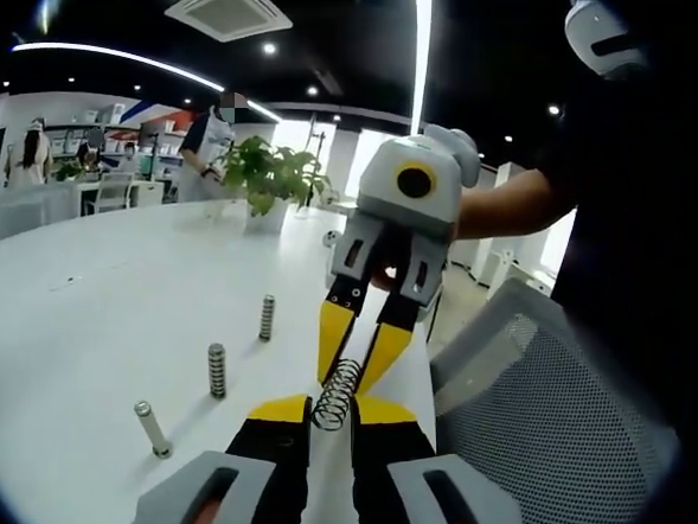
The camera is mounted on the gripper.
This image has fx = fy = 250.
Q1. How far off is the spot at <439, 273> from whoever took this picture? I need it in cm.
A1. roughly 17.4cm

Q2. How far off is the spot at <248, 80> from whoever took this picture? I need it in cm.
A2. roughly 361.5cm

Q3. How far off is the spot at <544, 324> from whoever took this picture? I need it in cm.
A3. roughly 20.9cm

